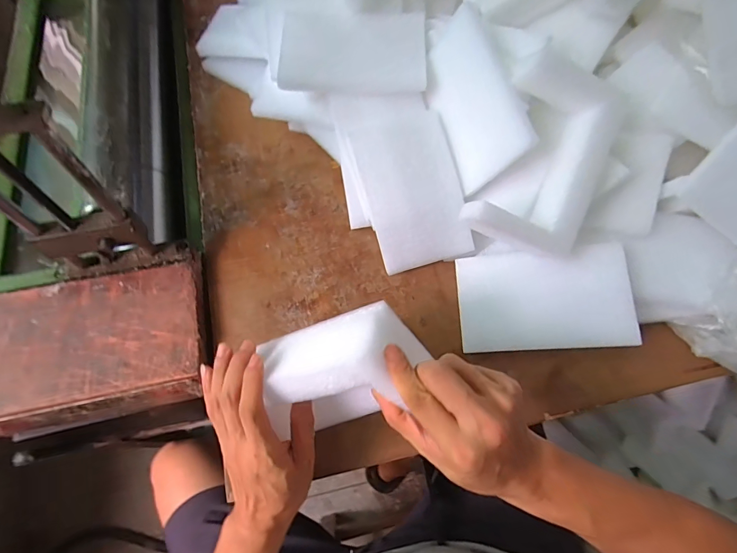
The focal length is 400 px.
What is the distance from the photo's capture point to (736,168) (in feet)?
1.261

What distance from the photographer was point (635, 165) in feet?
1.393

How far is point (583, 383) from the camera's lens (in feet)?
1.464

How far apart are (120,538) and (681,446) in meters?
1.470

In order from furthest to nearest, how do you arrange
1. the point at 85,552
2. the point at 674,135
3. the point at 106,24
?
the point at 85,552, the point at 106,24, the point at 674,135

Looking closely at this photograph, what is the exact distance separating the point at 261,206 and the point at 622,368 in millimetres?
486

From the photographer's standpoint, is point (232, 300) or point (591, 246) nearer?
point (591, 246)

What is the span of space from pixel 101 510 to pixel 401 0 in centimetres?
137.7

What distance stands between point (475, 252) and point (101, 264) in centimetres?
44.6

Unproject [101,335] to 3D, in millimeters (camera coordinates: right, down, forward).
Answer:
(-302, 67, 445)

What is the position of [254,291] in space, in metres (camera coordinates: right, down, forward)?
(-0.142, 0.019, 0.495)

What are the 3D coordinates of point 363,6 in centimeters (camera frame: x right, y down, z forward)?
(-0.6, -33.7, 50.1)

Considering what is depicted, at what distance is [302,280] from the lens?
0.501 meters

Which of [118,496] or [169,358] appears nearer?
[169,358]

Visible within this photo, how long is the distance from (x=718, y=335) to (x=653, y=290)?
71mm

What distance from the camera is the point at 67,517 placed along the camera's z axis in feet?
3.416

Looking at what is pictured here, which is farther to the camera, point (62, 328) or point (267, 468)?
point (62, 328)

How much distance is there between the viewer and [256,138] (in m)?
0.595

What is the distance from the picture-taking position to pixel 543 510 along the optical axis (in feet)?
0.951

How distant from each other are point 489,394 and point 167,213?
0.482 m

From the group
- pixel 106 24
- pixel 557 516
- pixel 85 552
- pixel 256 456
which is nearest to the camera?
pixel 557 516

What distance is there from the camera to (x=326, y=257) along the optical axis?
0.514 meters

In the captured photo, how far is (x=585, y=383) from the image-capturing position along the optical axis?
446mm
